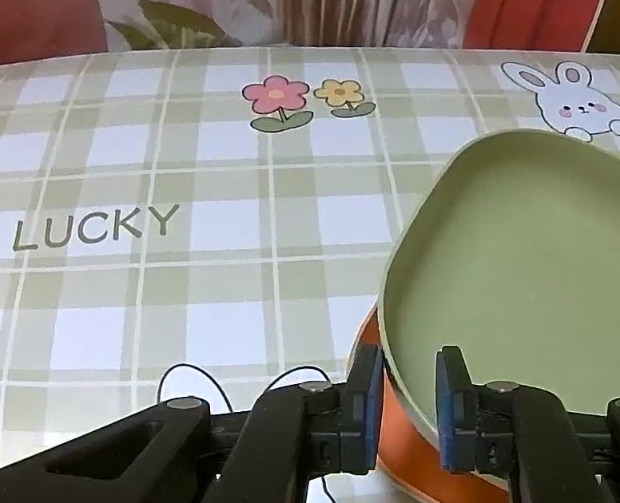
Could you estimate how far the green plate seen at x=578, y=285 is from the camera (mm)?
201 mm

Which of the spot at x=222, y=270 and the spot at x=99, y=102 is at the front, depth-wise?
the spot at x=222, y=270

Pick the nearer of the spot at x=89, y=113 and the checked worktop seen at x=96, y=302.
the checked worktop seen at x=96, y=302

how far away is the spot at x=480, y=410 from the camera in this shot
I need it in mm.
105 mm

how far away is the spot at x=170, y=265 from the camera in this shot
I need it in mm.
292 mm

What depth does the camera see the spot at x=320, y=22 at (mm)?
441 mm

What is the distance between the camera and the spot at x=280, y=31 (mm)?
446 mm

